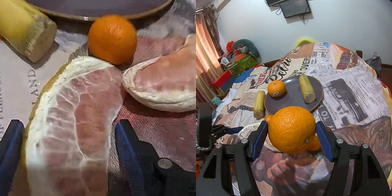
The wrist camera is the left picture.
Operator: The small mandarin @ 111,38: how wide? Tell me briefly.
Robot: Roughly 3.8 centimeters.
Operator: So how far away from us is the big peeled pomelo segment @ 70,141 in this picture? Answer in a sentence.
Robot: Its depth is about 10.1 centimeters.
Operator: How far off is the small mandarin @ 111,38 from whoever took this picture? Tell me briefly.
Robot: 13.4 centimeters, roughly.
